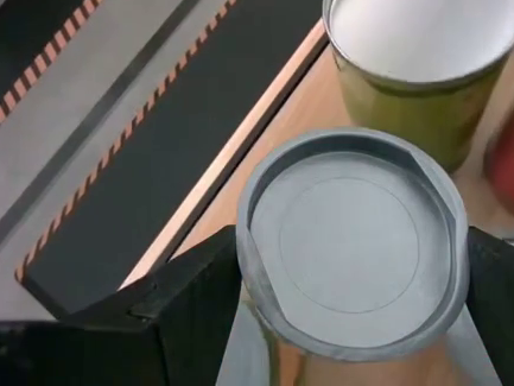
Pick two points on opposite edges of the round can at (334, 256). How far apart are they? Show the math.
Actual size ≈ 5.8 cm
Edge pixels: (238, 259), (465, 253)
Size in the image = √((465 − 238)² + (259 − 253)²) = 227 px
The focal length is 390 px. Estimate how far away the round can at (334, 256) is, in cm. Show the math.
Distance from the camera = focal length × actual size / size in the image = 390 × 5.8 / 227 = 10.0 cm
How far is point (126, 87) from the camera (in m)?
1.418
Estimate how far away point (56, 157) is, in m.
1.372
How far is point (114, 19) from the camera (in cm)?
155.3
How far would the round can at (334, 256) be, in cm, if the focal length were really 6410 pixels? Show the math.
Distance from the camera = focal length × actual size / size in the image = 6410 × 5.8 / 227 = 163.8 cm
